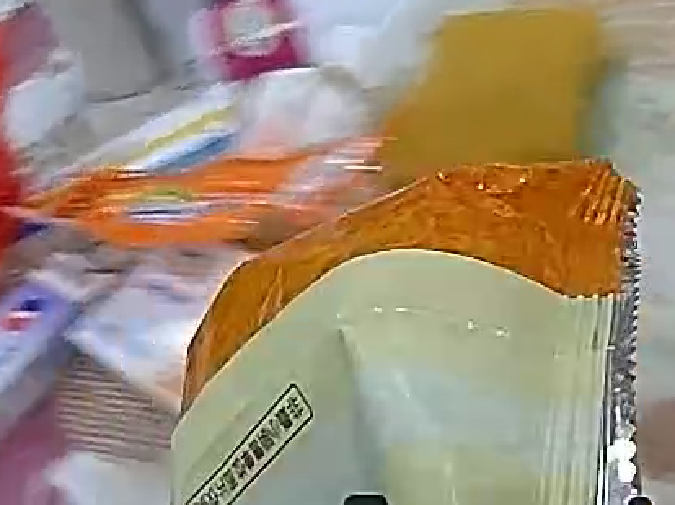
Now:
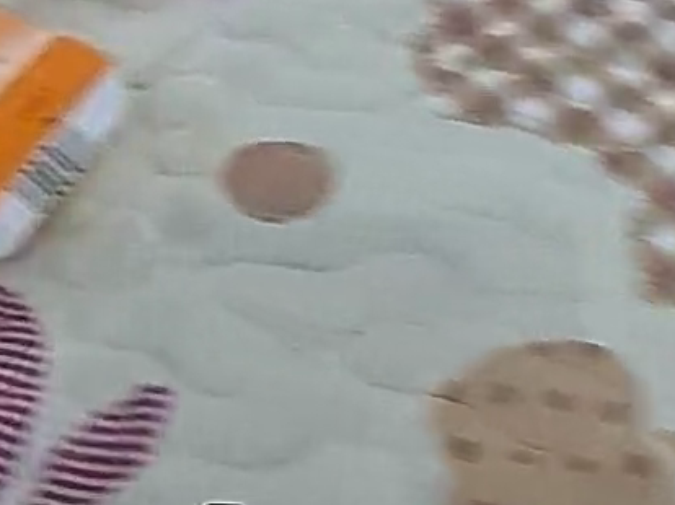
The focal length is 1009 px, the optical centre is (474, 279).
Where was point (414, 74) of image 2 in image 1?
out of view
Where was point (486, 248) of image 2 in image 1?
out of view
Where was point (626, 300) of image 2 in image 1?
out of view
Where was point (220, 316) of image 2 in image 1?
out of view
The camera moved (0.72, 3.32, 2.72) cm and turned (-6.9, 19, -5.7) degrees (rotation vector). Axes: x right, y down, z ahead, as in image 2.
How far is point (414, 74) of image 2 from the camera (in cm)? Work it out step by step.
In image 1: out of view, so can't triangulate
Estimated depth ≈ 24.9 cm
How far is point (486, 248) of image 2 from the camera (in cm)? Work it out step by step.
In image 1: out of view, so can't triangulate
Estimated depth ≈ 21.3 cm
